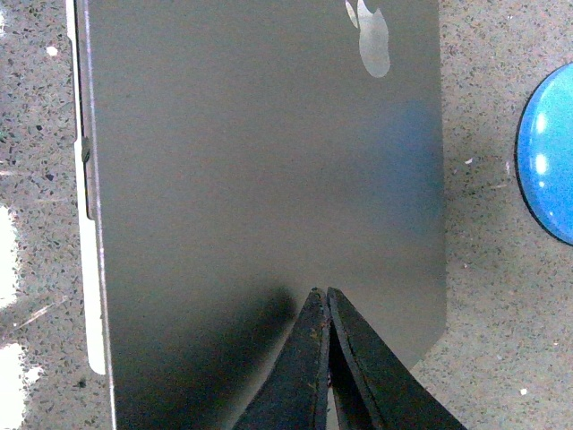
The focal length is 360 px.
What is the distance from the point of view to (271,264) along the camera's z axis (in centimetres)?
9.7

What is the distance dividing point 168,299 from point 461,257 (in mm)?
223

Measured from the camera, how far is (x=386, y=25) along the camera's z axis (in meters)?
0.151

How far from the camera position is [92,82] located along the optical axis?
0.065m

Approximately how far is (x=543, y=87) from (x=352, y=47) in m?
0.203

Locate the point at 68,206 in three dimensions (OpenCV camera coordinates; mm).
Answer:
(-117, -7, 190)

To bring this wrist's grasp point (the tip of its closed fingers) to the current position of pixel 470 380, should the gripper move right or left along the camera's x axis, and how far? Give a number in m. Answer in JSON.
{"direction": "right", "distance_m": 0.121}

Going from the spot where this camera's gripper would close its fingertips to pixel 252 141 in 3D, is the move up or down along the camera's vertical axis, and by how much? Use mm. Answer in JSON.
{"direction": "up", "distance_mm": 43}

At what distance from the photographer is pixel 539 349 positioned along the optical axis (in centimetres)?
26.0

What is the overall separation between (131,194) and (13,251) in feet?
0.533

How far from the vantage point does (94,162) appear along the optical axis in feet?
0.213

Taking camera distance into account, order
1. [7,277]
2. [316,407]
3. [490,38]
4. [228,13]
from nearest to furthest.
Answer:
1. [316,407]
2. [228,13]
3. [7,277]
4. [490,38]

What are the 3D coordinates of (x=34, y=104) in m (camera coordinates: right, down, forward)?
(-0.133, -0.061, 0.186)

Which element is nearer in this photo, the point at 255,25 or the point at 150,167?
the point at 150,167

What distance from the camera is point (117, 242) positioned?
0.068 metres

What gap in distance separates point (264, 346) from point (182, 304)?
29 millimetres

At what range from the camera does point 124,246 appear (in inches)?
2.70

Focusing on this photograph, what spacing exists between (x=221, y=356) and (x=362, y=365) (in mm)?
35

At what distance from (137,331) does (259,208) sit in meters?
0.041

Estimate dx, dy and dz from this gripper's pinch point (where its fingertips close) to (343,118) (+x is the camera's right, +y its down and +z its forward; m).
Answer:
(0.011, -0.057, 0.021)

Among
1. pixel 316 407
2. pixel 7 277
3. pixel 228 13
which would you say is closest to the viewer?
pixel 316 407

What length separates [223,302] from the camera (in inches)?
3.38

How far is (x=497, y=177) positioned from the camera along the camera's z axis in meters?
0.250

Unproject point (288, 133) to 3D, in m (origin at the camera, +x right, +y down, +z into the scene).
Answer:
(0.001, -0.025, 0.102)

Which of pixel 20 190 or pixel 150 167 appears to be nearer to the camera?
pixel 150 167

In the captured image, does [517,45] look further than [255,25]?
Yes

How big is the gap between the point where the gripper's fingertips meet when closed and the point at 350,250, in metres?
0.031
